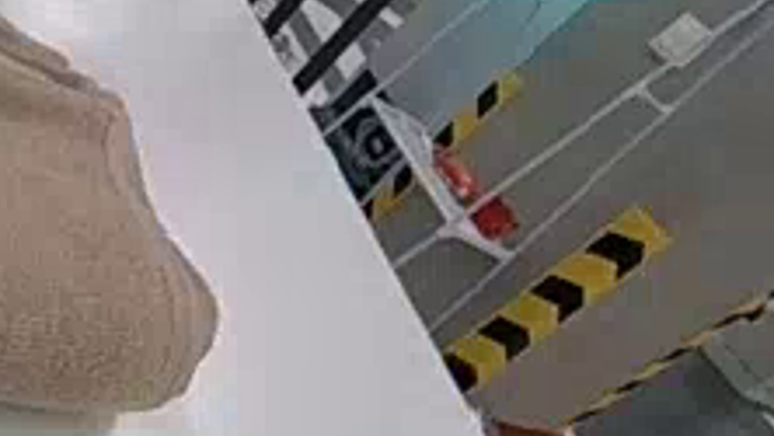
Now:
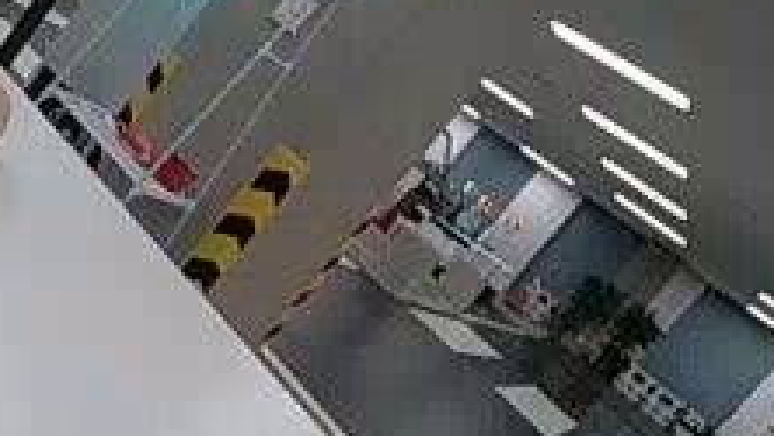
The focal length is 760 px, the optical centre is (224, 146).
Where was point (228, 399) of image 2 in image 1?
out of view
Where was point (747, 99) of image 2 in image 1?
out of view
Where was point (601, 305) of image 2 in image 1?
out of view
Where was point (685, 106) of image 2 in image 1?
out of view
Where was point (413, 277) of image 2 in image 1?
out of view
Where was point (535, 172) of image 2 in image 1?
out of view
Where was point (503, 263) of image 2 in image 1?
out of view
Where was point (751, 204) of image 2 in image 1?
out of view
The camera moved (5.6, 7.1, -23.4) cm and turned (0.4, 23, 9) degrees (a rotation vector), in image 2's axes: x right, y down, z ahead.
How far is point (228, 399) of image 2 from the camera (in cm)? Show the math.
In image 1: out of view, so can't triangulate
Depth by eye ≈ 53.7 cm
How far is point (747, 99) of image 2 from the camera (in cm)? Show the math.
In image 1: out of view, so can't triangulate
Depth by eye ≈ 498.8 cm
